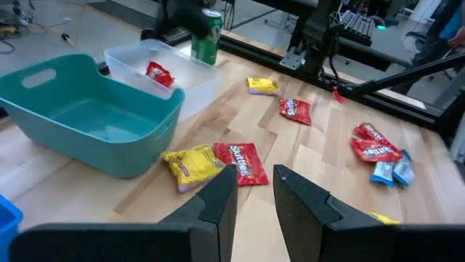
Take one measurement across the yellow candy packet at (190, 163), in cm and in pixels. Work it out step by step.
Physical span ≈ 6.5 cm
Endpoints: (173, 173), (213, 152)
Span in the image = √((213 - 173)² + (173 - 152)²) = 45 px
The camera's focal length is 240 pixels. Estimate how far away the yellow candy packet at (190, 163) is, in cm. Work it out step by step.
Distance from the camera = focal length × physical span / span in the image = 240 × 6.5 / 45 = 34.7 cm
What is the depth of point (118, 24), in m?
2.91
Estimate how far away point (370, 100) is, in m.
0.61
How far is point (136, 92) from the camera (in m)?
0.37
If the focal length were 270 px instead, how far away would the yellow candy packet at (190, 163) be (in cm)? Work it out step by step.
Distance from the camera = focal length × physical span / span in the image = 270 × 6.5 / 45 = 39.0 cm
